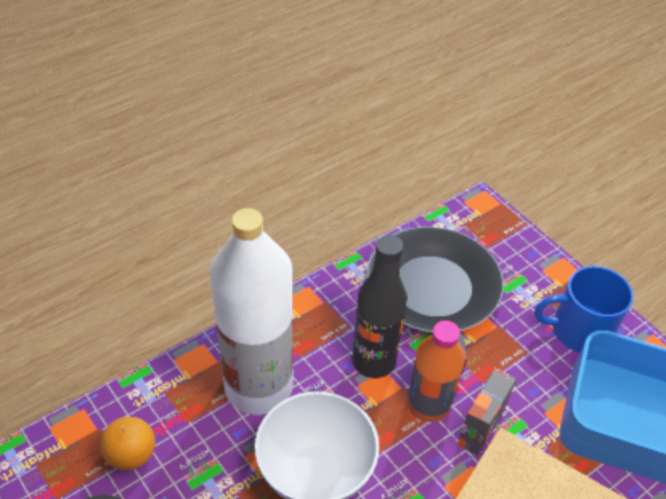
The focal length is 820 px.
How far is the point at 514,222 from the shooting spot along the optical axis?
126.7 cm

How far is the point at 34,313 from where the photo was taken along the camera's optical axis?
2.264 meters

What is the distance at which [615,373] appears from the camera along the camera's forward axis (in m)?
1.082

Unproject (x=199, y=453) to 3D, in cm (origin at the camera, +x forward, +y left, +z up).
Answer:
(98.7, 16.3, -24.9)

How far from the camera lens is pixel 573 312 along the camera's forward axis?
1.066 meters

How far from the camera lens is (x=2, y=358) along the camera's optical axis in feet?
7.095

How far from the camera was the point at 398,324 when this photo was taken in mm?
992

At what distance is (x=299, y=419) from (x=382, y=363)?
132mm

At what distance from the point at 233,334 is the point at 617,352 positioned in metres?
0.517

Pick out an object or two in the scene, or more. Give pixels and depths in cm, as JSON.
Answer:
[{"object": "mug", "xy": [594, 296], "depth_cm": 113.6}, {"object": "bowl", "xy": [316, 448], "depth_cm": 99.2}, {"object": "bottle", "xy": [254, 316], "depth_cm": 87.2}]

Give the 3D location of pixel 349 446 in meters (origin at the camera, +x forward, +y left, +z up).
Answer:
(0.986, -0.020, -0.242)

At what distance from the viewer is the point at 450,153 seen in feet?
9.081

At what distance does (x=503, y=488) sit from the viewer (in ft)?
2.995
